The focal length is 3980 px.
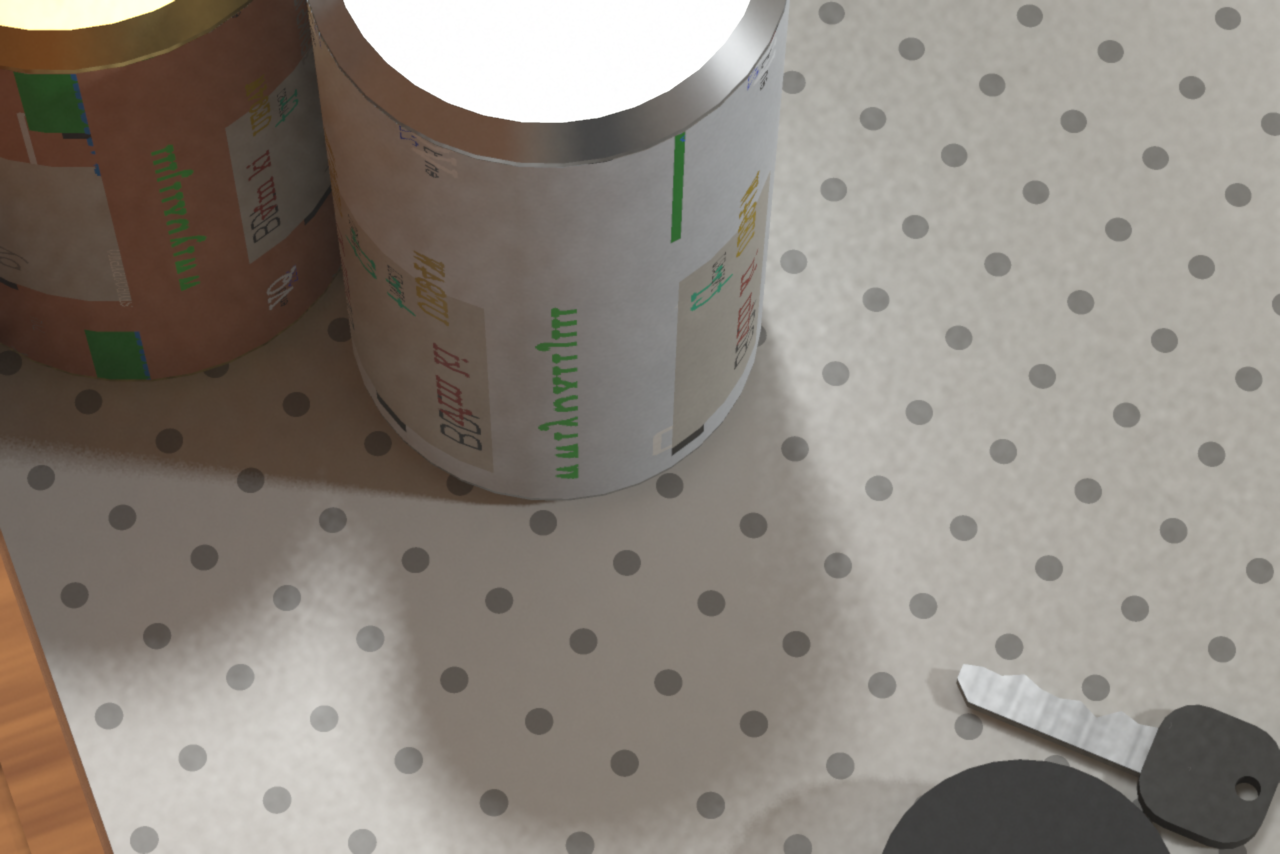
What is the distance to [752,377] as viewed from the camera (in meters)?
0.64

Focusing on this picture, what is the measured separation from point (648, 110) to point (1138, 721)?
0.491 ft

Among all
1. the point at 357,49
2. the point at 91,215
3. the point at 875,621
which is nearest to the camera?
the point at 357,49

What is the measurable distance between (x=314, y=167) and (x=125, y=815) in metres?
0.10

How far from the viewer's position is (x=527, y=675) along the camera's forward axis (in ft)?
2.03

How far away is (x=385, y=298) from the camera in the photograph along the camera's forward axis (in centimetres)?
58.3

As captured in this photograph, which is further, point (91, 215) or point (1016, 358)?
point (1016, 358)

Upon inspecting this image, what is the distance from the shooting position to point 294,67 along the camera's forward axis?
57.2cm

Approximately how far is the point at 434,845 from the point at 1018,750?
0.299 feet

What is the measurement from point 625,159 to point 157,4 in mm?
69

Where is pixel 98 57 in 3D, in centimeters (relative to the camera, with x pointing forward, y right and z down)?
(54.0, -7.4, -5.0)

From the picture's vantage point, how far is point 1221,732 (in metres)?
0.61

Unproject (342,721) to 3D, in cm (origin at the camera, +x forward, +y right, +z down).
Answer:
(61.5, -4.6, 4.6)

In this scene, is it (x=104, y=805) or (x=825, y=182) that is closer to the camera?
(x=104, y=805)

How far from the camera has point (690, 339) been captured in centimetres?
58.8

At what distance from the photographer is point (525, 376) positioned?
58.3 centimetres

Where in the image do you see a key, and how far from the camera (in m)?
(1162, 758), 0.610 m

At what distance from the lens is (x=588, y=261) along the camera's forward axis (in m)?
0.55
